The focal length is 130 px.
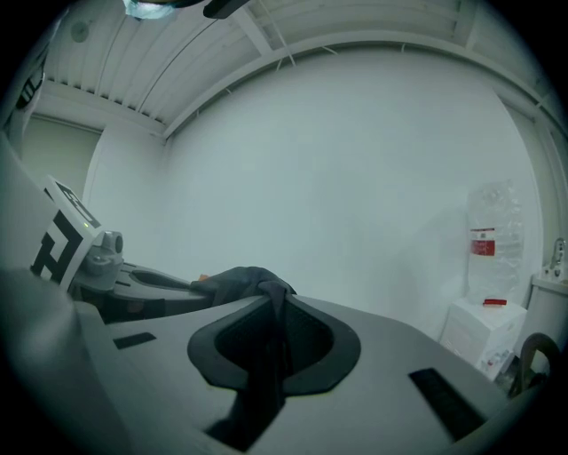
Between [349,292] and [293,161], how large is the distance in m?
0.764

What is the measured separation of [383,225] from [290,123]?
2.697 ft

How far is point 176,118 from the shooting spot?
125.5 cm

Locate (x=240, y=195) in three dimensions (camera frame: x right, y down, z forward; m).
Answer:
(-0.280, -0.209, 0.869)

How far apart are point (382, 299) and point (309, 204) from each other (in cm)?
59.4

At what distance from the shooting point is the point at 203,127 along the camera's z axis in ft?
3.815

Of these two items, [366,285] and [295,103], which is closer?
[366,285]

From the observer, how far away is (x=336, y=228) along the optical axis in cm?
61.6

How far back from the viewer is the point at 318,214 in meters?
0.658

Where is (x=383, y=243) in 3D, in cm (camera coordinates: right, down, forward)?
(46.6, 8.2, 52.1)

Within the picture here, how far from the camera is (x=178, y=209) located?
1.195 metres

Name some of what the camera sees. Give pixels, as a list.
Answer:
- dark strap (264, 378)

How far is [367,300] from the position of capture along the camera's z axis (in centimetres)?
52.3

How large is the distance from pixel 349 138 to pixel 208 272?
131.9 cm

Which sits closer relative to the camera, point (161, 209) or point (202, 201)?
point (202, 201)

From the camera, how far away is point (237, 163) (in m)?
0.907

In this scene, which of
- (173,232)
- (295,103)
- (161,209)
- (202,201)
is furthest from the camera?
(161,209)

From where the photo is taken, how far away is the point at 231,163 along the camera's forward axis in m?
0.931
